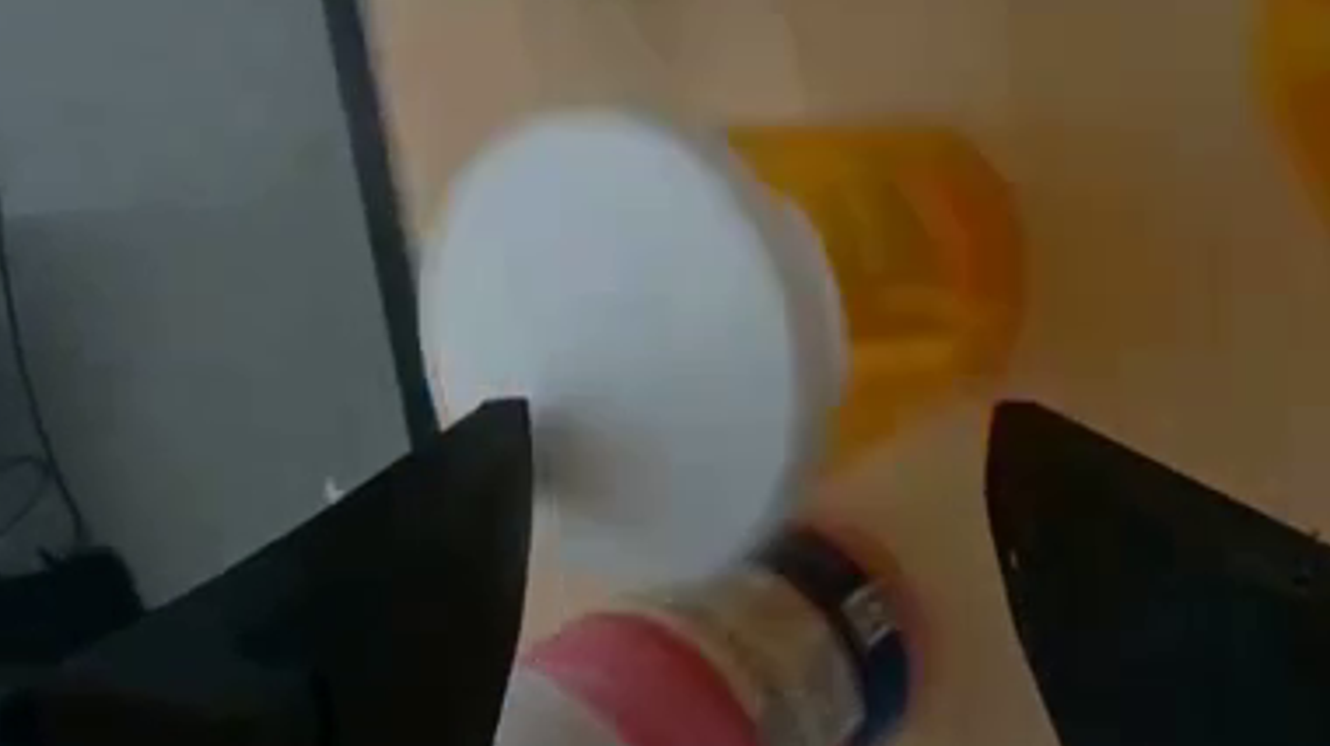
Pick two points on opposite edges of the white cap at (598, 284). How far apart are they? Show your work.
Real size ≈ 4.1 cm
Endpoints: (485, 155), (789, 503)
Size in the image = sqrt((789 - 485)^2 + (503 - 155)^2) = 462 px
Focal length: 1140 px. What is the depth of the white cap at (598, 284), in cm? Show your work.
Distance from the camera = focal length * real size / size in the image = 1140 * 4.1 / 462 = 10.1 cm
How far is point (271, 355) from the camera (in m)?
1.75
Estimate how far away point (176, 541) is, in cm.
199.3
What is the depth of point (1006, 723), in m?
0.16
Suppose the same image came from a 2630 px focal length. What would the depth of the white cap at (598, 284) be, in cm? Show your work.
Distance from the camera = focal length * real size / size in the image = 2630 * 4.1 / 462 = 23.3 cm
